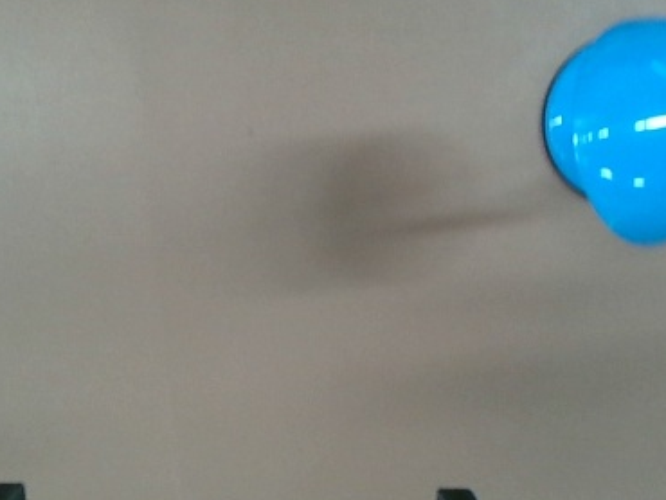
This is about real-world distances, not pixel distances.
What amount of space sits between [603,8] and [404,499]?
0.45 metres

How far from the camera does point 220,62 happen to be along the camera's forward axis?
21.60 inches

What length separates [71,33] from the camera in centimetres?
53.2

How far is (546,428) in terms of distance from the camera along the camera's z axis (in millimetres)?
621

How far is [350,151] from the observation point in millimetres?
570

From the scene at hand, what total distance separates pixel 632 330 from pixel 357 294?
0.796 feet

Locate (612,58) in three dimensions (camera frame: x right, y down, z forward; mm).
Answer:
(141, -97, 361)

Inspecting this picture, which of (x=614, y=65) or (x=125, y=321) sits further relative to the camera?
(x=125, y=321)

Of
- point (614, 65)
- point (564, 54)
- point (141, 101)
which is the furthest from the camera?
point (564, 54)

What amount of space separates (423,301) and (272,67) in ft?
0.75

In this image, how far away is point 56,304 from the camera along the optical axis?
557 mm

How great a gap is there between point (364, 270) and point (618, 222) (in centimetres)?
25.1

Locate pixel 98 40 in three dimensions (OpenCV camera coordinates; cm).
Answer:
(-18.5, -16.5, 53.5)

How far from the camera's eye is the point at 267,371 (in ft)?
1.92

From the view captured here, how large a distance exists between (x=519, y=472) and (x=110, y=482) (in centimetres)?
35.5

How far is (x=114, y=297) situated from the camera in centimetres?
56.2

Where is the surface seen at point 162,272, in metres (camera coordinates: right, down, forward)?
(-0.140, 0.018, 0.564)

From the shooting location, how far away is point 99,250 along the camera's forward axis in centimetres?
55.6

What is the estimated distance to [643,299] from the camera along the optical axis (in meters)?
0.62

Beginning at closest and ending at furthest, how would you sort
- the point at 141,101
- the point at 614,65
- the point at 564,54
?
1. the point at 614,65
2. the point at 141,101
3. the point at 564,54

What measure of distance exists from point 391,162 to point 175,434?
0.955 feet
